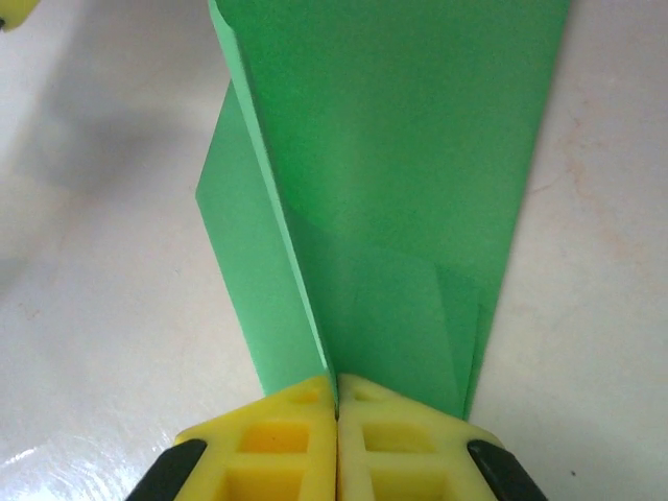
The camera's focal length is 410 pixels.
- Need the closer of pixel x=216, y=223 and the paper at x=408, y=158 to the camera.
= paper at x=408, y=158
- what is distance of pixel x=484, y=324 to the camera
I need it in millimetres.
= 83
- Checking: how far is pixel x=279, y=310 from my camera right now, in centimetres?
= 11.4
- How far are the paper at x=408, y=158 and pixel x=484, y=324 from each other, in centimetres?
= 4.0
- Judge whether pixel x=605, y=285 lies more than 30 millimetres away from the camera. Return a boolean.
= True
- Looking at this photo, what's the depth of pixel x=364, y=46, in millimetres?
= 102
